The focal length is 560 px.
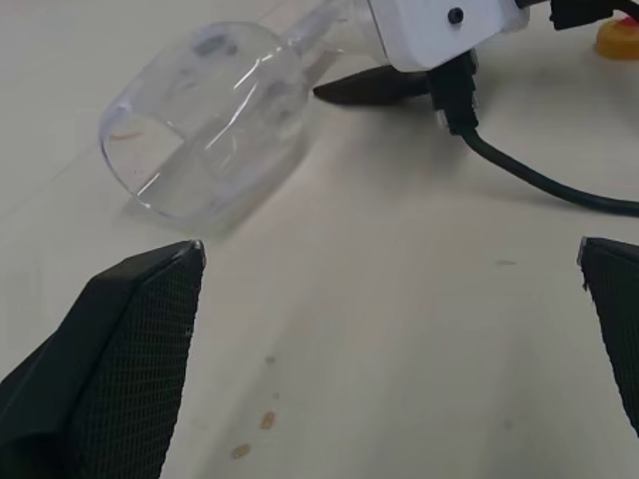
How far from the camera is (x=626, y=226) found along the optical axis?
20.9 centimetres

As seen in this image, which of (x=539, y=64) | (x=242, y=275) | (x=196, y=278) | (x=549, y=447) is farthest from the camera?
(x=539, y=64)

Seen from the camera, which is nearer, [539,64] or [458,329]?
[458,329]

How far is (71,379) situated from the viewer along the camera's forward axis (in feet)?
0.21

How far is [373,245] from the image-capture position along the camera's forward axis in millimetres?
223

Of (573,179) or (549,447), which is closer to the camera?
(549,447)

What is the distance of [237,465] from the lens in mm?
168

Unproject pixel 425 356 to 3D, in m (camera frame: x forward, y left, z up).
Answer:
(0.183, -0.035, -0.038)

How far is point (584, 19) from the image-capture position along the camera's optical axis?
224 mm

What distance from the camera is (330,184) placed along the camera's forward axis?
0.834 feet

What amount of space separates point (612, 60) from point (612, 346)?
261mm

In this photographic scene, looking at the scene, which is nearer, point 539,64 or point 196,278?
point 196,278

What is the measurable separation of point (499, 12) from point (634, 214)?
95 millimetres

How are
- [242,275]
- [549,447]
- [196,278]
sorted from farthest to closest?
[242,275]
[549,447]
[196,278]

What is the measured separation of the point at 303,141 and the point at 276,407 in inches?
5.72

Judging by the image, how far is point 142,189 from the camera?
0.26 metres

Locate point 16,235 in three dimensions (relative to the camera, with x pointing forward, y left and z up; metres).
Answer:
(0.261, 0.139, 0.002)

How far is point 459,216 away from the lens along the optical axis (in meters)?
0.23

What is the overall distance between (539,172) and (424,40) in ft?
0.27

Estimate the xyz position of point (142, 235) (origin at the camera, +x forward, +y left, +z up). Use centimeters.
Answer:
(24.8, 7.7, 0.2)

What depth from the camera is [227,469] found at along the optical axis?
167 millimetres

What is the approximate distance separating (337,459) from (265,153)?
5.82 inches

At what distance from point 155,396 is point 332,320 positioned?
12.3 cm
